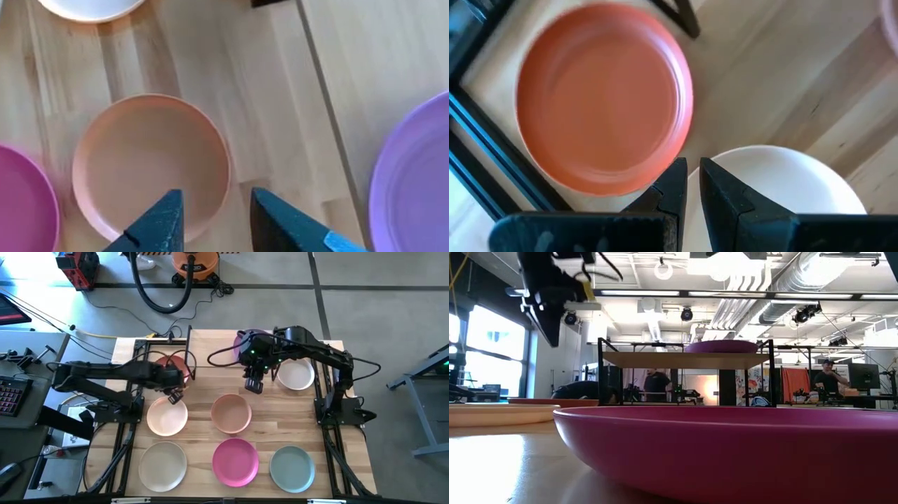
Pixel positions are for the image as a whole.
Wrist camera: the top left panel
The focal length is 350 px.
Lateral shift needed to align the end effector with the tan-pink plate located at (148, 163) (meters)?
0.056m left
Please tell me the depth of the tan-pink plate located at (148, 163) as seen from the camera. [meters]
0.430m
